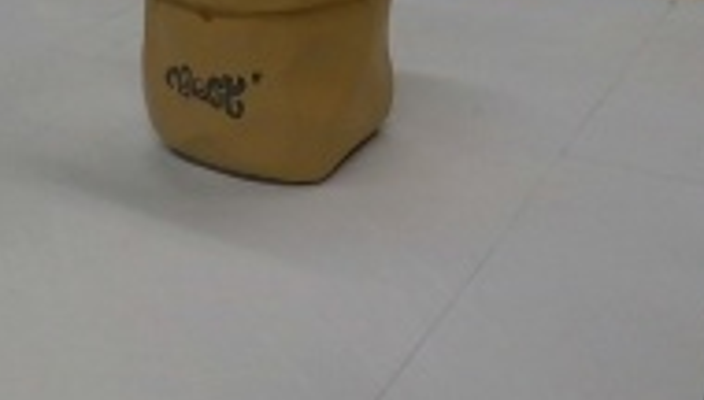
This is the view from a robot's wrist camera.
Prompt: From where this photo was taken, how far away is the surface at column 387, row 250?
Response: roughly 23.3 cm

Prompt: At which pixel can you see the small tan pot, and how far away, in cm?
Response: column 268, row 27, 23.4 cm

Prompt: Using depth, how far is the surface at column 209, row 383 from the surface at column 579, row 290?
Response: roughly 9.8 cm

